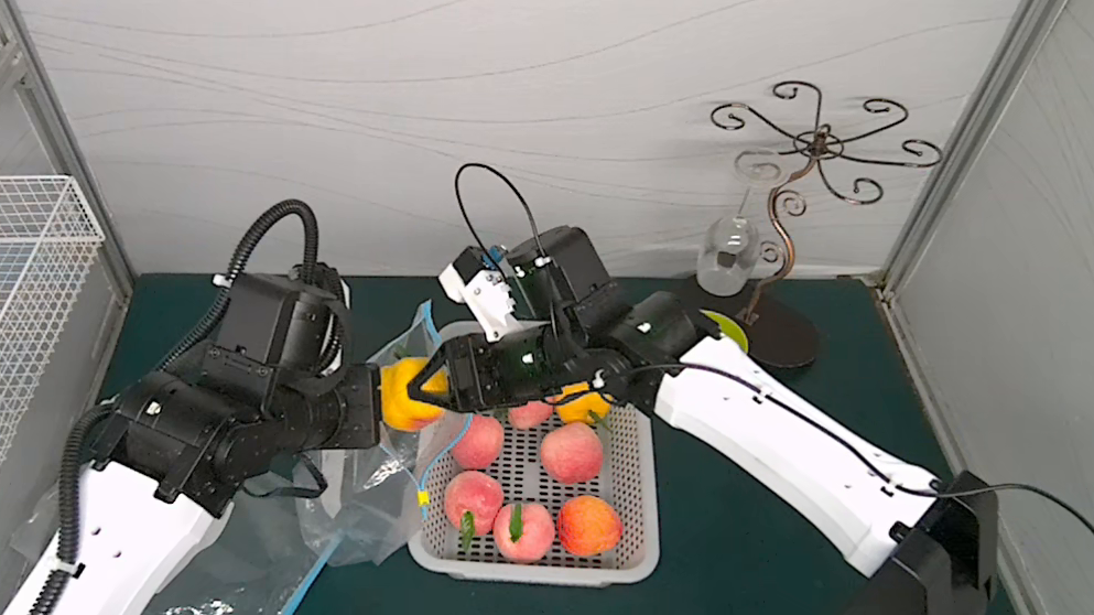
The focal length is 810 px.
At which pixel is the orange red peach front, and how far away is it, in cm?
(588, 526), 90.3 cm
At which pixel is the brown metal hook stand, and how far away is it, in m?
(778, 335), 1.141 m
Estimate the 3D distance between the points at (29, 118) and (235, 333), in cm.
70.2
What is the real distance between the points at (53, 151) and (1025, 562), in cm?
133.3
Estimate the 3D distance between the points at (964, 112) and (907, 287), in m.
0.29
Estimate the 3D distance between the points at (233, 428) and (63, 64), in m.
0.76
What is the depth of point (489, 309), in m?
0.72
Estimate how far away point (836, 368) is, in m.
1.13
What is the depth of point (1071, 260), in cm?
90.0
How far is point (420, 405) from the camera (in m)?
0.75
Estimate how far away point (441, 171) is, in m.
1.12
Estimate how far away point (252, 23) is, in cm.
94.6
